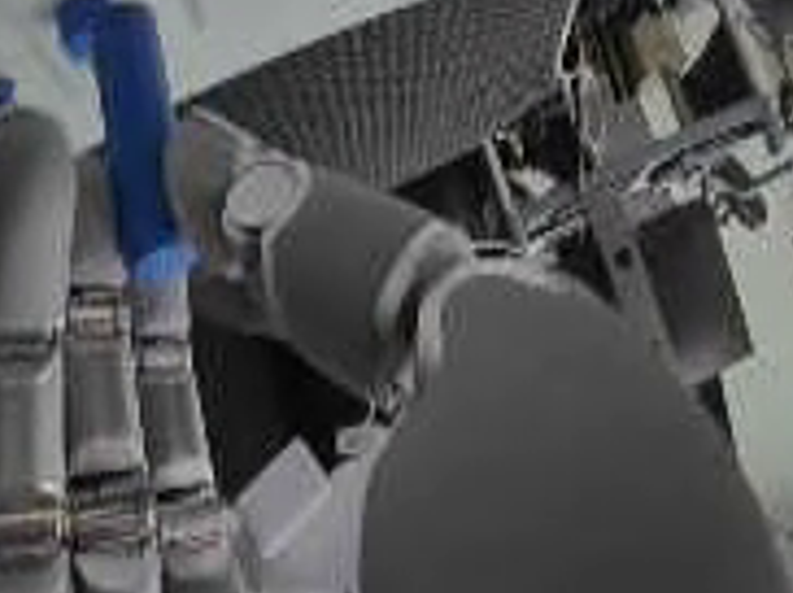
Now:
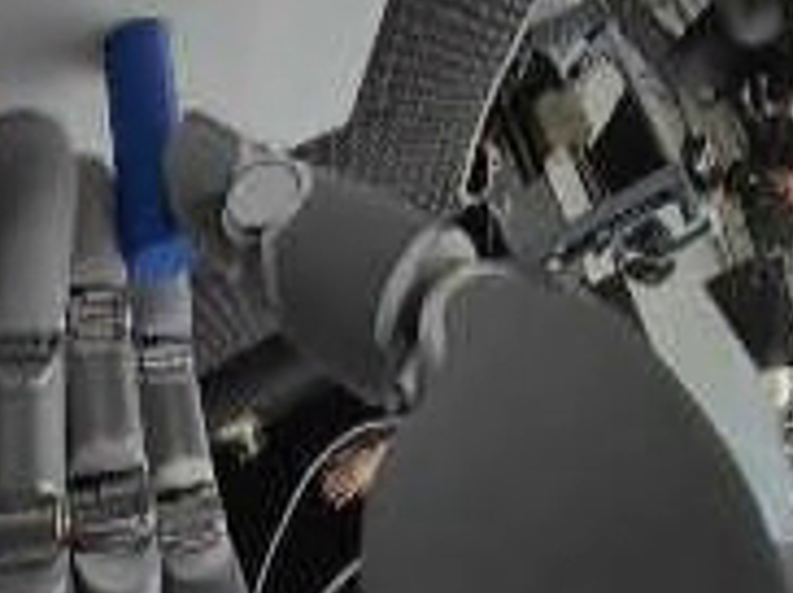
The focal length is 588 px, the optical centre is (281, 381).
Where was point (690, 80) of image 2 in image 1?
[790, 26]
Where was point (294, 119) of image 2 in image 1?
out of view
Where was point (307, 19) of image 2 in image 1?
out of view
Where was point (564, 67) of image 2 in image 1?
out of view
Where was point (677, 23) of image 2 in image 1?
out of view
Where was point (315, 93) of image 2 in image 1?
out of view
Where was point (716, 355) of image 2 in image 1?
out of view
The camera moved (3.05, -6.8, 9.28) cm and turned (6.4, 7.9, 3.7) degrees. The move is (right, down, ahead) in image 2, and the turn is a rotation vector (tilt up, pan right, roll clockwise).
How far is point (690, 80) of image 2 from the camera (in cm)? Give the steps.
Same point in image 1: (790, 26)
Lens distortion: too large to triangulate
Depth by eye ~ 201.1 cm
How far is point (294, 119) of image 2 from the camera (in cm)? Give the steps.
Same point in image 1: out of view, so can't triangulate
Depth by eye ~ 21.7 cm
